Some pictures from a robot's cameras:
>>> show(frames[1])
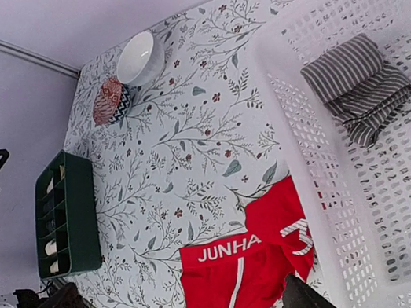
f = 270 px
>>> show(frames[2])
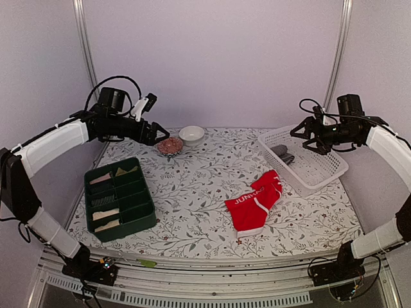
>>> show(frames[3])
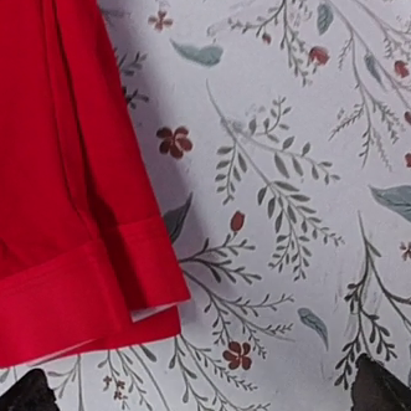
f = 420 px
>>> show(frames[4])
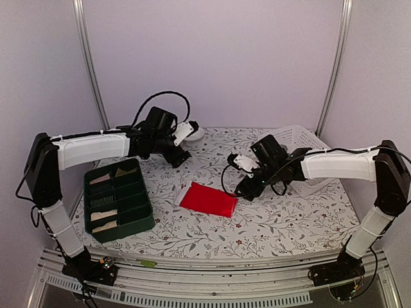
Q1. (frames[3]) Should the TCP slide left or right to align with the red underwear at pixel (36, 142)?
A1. left

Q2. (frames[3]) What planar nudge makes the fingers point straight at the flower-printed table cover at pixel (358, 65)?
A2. 8.9 cm to the right, 4.9 cm up

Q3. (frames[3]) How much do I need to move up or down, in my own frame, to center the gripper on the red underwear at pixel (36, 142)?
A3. 3.1 cm up

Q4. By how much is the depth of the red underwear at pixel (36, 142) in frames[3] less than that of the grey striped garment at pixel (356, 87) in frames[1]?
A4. 8.9 cm

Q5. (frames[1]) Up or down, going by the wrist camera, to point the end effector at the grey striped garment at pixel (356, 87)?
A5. up

